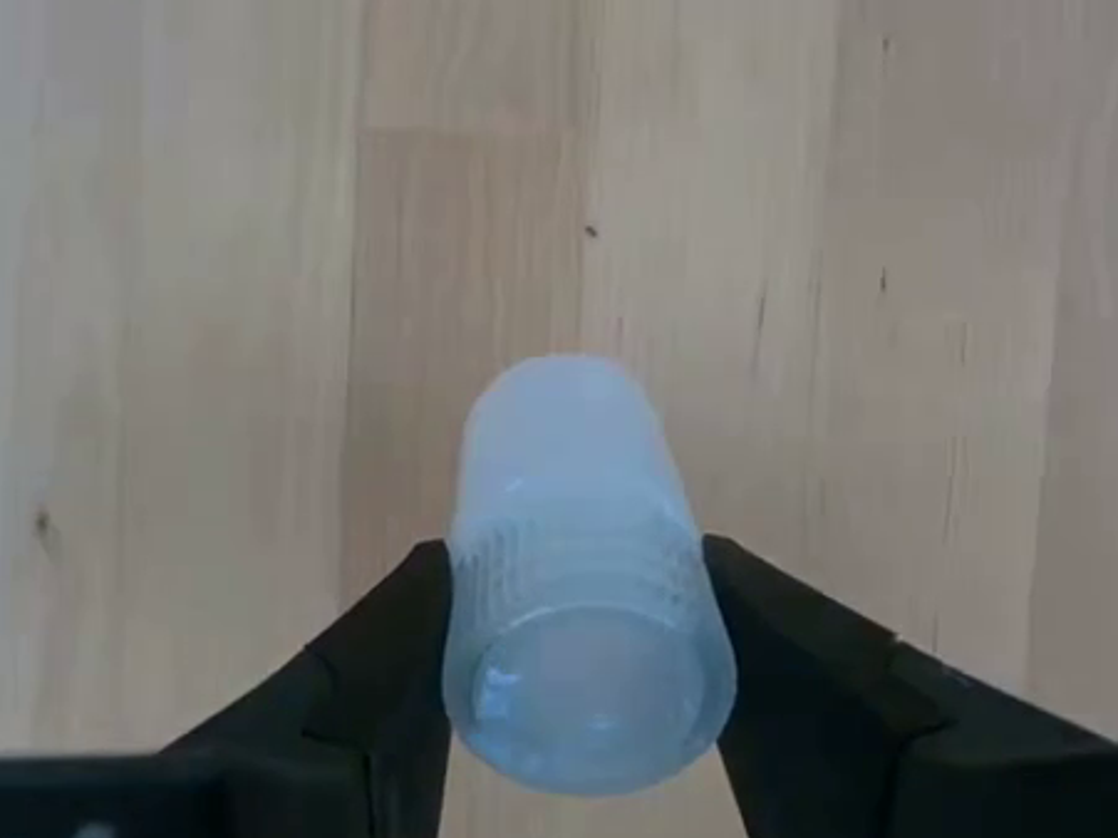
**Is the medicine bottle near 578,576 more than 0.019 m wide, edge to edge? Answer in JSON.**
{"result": true}

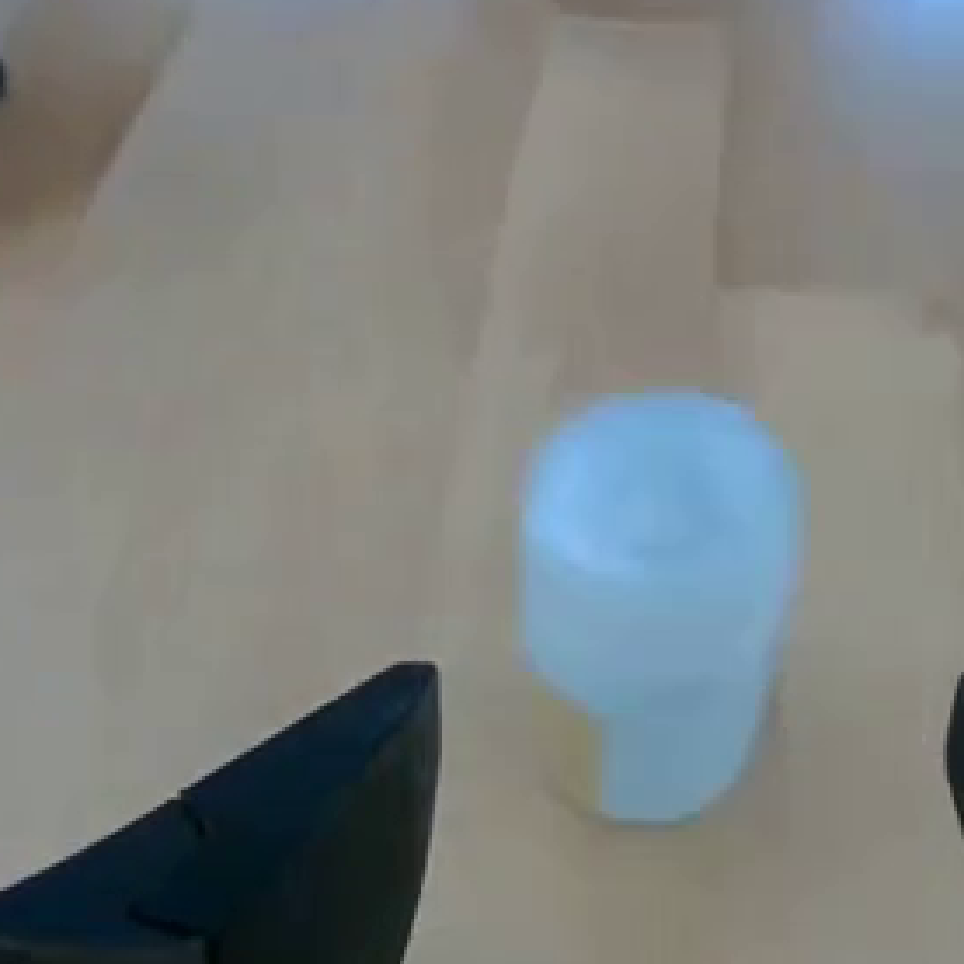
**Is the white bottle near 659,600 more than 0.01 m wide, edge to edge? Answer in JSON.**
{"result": true}

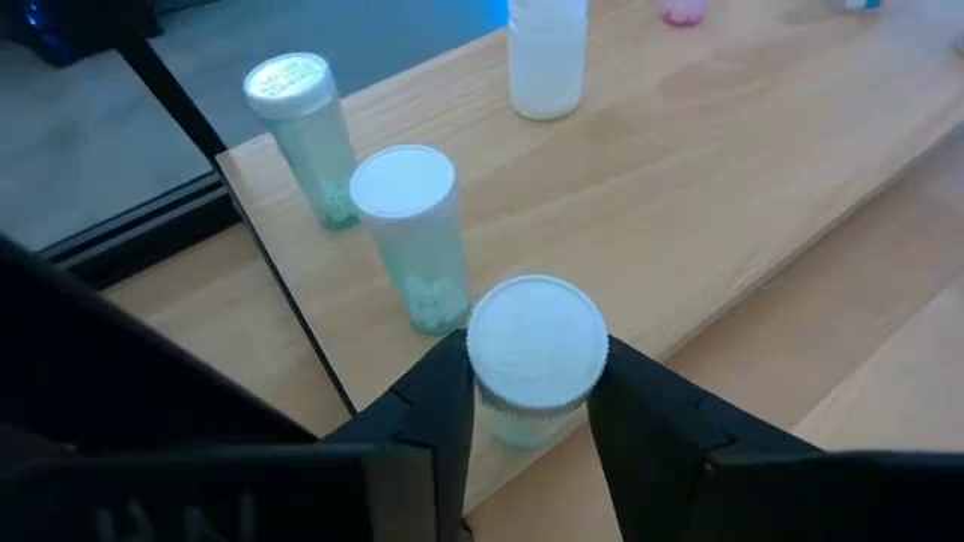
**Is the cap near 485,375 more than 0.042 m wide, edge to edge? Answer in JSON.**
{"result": false}

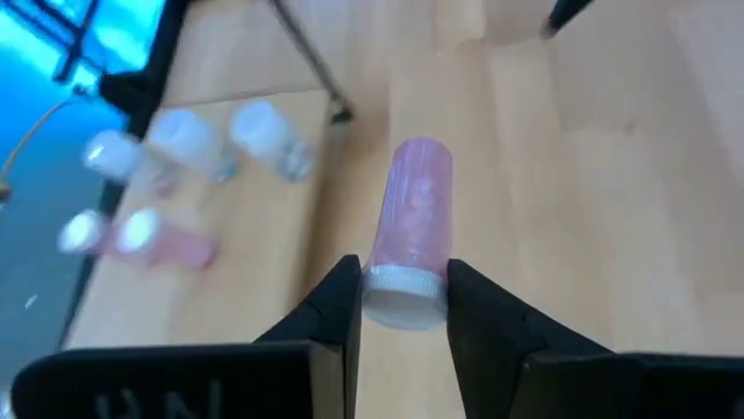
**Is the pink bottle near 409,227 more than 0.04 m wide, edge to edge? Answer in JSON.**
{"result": false}

